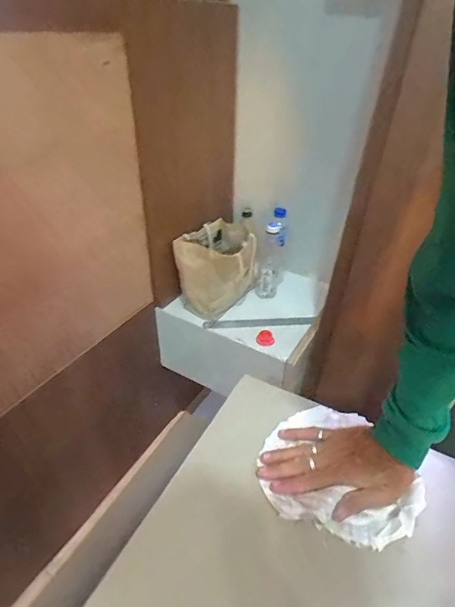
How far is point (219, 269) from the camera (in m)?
0.879
